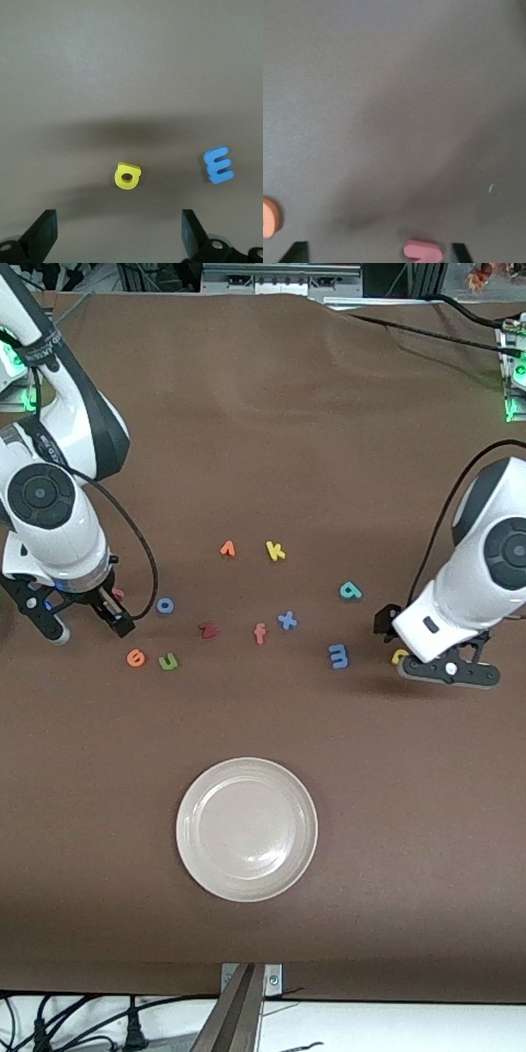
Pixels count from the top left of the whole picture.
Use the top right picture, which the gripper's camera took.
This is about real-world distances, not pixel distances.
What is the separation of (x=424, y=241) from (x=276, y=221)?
97 mm

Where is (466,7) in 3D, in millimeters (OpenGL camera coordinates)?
(44, 77, -180)

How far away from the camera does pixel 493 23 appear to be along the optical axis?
0.591 ft

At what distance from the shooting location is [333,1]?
0.179 metres

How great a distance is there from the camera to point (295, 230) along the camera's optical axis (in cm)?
18.6

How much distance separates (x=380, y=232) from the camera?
0.614ft

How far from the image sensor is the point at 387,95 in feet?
0.598

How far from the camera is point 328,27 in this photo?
180mm

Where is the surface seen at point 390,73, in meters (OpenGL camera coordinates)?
(-0.002, 0.036, -0.182)

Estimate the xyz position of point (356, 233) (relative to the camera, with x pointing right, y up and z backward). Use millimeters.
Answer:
(-26, -68, -187)

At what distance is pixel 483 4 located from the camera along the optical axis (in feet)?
0.589

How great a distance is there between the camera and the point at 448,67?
0.596ft

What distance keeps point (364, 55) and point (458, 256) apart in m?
0.127

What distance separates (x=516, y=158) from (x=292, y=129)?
146mm

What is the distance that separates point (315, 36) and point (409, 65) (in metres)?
0.060

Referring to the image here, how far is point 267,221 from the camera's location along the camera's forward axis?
17.9cm

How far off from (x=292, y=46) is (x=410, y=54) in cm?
7.3

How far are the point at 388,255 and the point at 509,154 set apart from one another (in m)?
0.105
